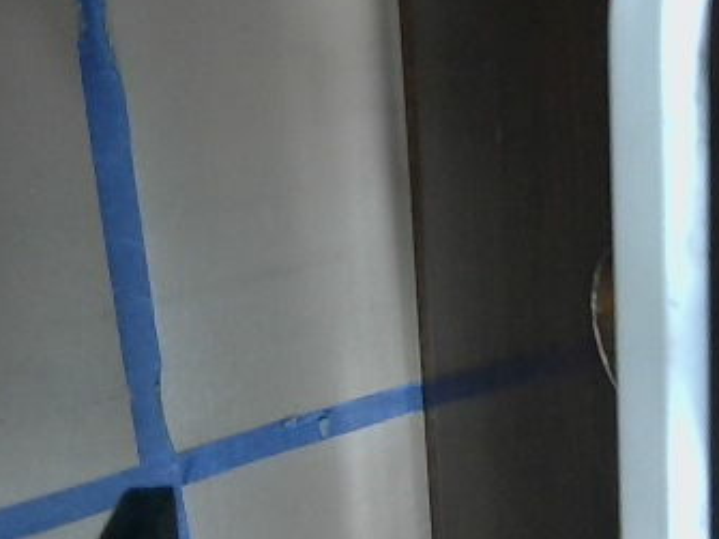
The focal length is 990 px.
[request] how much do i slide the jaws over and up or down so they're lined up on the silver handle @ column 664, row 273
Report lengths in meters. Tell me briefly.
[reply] 0.026 m right and 0.042 m up, roughly.
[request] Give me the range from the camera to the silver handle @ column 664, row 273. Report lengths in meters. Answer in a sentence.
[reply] It's 0.141 m away.
